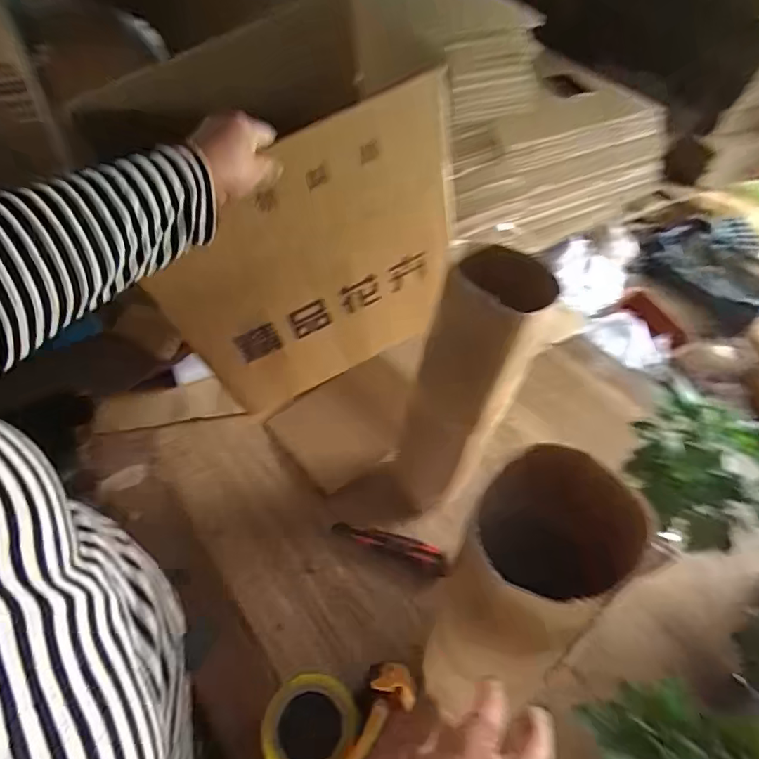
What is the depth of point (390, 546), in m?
0.765
